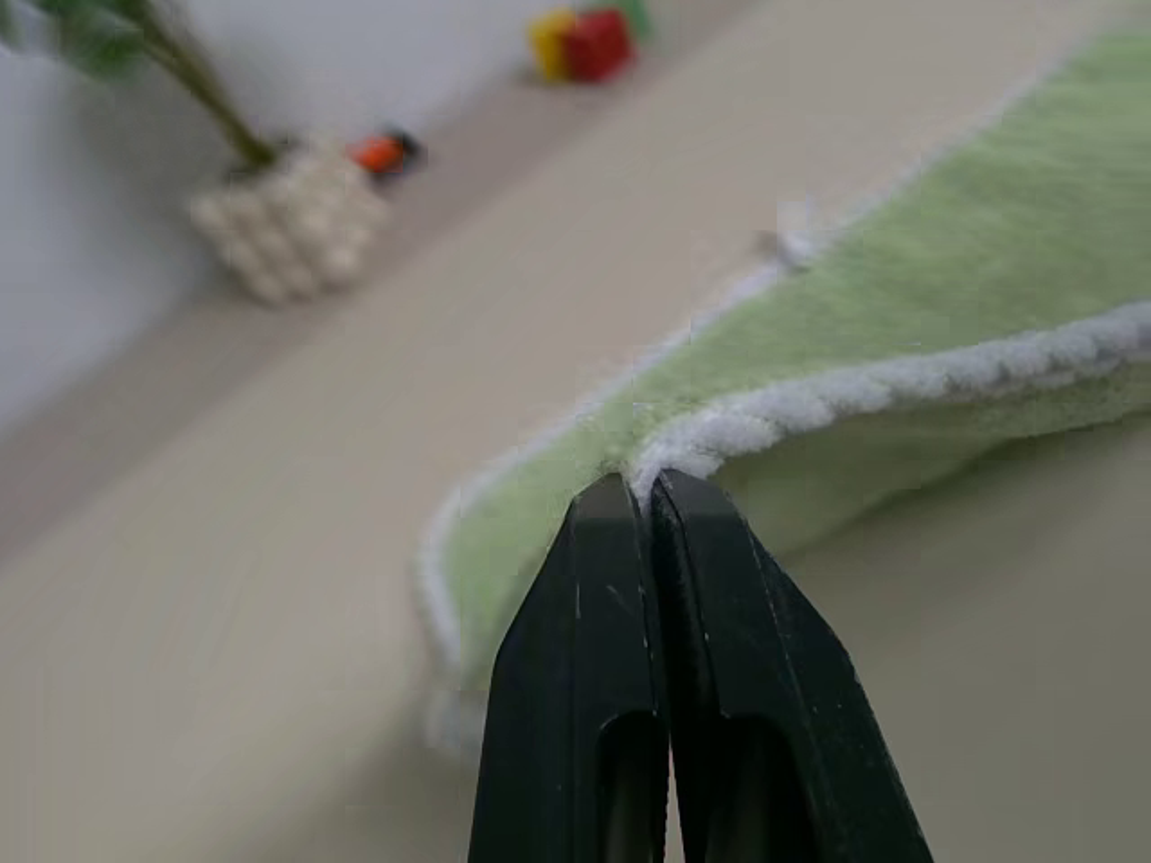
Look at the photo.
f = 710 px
1. I'd like to know the width of the cream bobbled plant pot seen at column 294, row 225. Round it.
10 centimeters.
2. Give the depth of the cream bobbled plant pot seen at column 294, row 225 relative to the camera. Round it.
42 centimeters.
